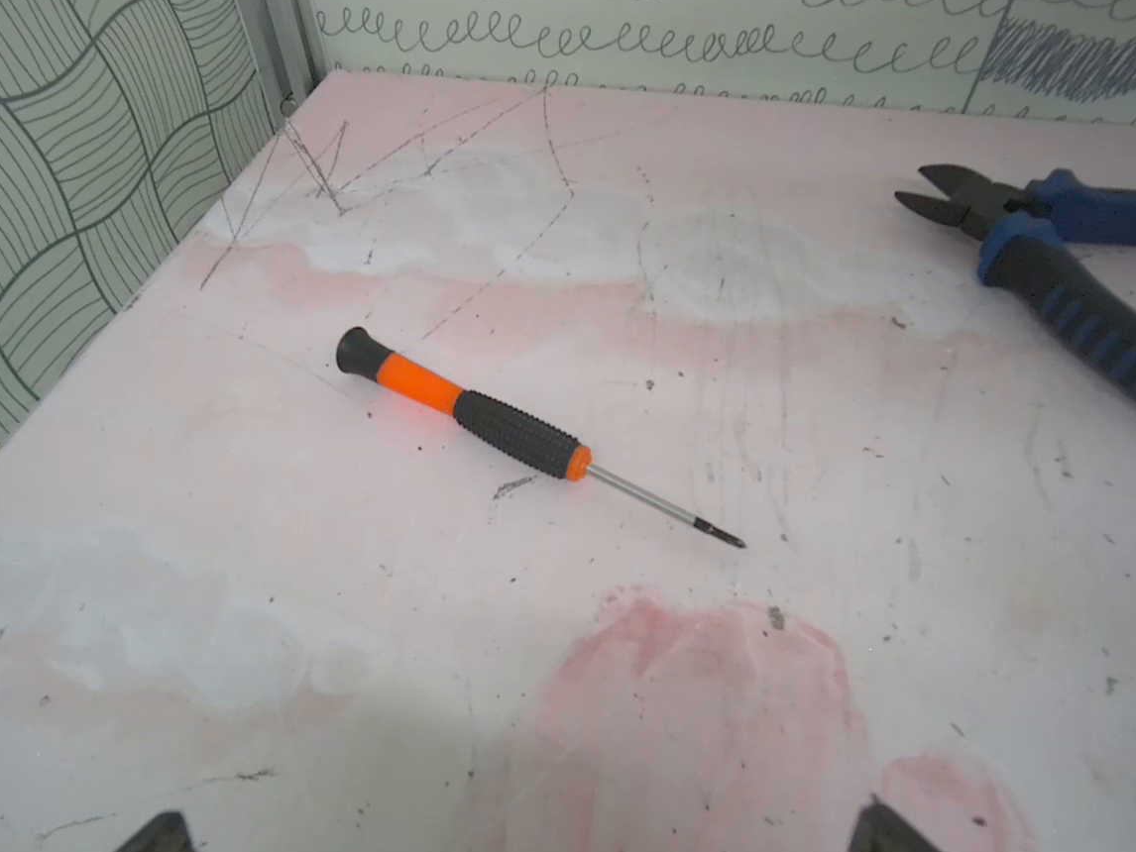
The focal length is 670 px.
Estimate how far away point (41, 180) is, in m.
0.29
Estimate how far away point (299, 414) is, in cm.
22.7
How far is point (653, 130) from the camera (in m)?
0.33
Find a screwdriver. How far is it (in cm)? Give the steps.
Position in the image: (506, 426)
Edges: (339, 342), (744, 548)
Size in the image = sqrt((744 - 339)^2 + (548 - 342)^2) = 454 px
Physical size: about 14.4 cm
Depth = focal length * physical size / size in the image = 670 * 14.4 / 454 = 21.3 cm
